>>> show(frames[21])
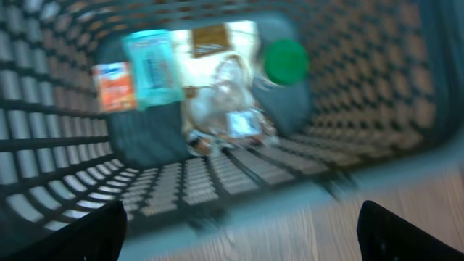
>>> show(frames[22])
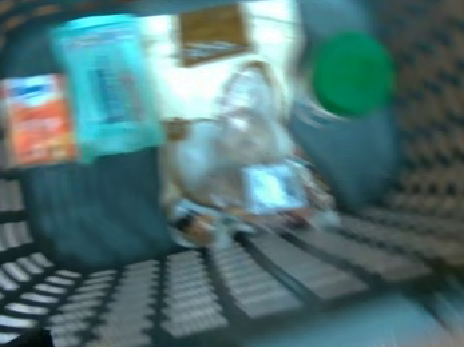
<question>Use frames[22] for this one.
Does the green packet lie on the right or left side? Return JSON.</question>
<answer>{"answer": "left"}</answer>
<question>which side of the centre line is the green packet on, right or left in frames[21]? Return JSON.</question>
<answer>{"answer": "left"}</answer>
